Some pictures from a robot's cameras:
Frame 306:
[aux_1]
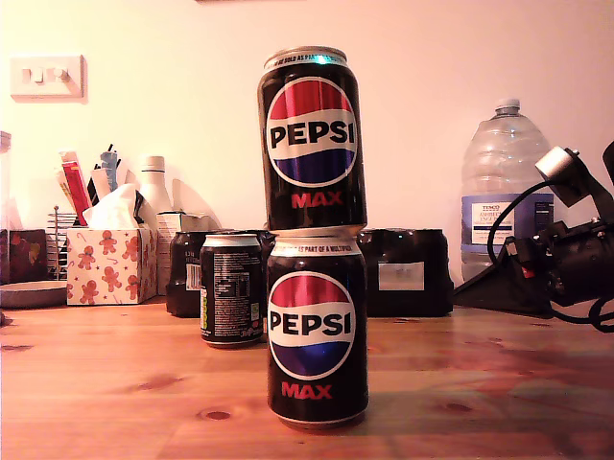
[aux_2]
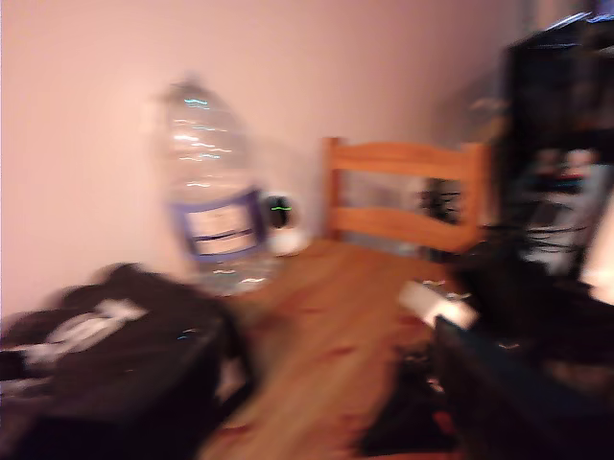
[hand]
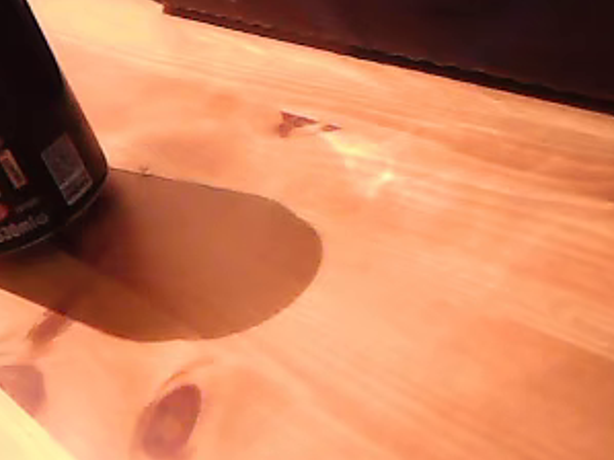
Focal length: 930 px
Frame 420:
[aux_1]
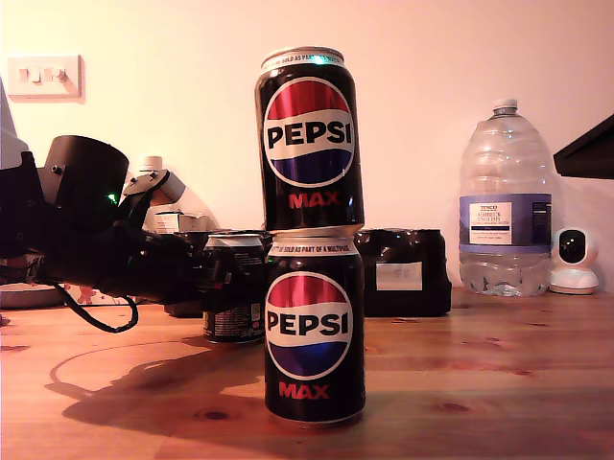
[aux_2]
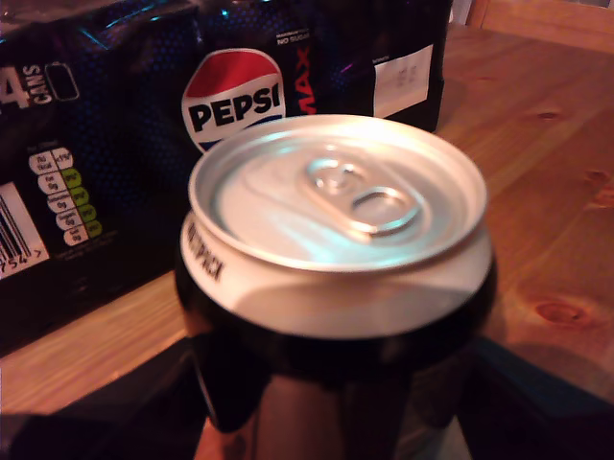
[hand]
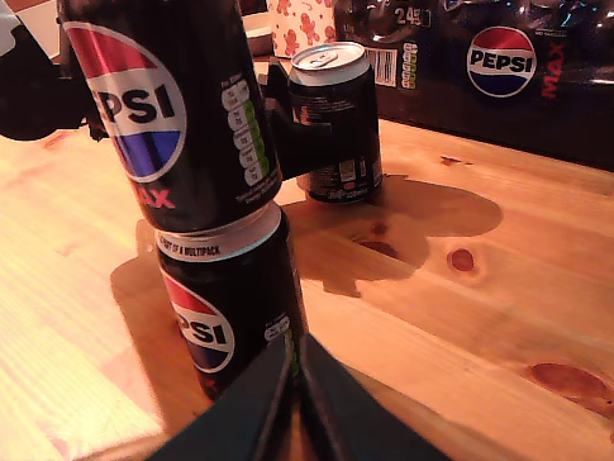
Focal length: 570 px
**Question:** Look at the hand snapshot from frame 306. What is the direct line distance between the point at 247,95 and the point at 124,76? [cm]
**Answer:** Roughly 7.9 centimetres

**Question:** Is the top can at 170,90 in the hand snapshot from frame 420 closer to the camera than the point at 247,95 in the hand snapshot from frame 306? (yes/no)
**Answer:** Yes

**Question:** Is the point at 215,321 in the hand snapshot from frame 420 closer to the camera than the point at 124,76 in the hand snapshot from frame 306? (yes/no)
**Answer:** Yes

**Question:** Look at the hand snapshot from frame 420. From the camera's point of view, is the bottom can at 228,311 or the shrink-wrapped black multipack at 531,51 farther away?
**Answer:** The shrink-wrapped black multipack

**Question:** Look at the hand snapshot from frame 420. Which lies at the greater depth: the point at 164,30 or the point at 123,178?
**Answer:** The point at 123,178

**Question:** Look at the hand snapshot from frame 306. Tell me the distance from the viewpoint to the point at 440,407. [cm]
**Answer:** Roughly 20.2 centimetres

